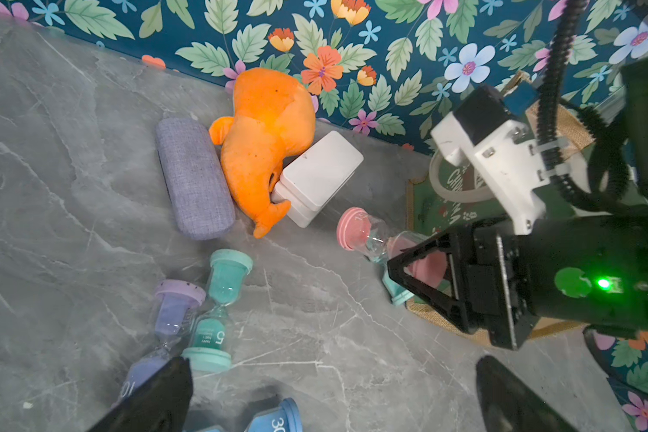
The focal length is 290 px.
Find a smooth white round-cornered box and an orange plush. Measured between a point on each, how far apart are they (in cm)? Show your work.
Smooth white round-cornered box: pixel (319, 174), depth ≈ 39.0 cm
Orange plush: pixel (264, 142), depth ≈ 36.1 cm
Difference across the image ≈ 7.3 cm
Depth difference = 39.0 - 36.1 = 2.9 cm
Total distance = √(difference across the image² + depth difference²) = √(7.3² + 2.9²) = 7.9 cm
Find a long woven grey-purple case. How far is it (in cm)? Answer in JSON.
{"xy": [195, 178], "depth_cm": 32.1}
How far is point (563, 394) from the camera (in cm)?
46.4
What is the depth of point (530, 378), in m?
0.447
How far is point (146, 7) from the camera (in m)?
0.391
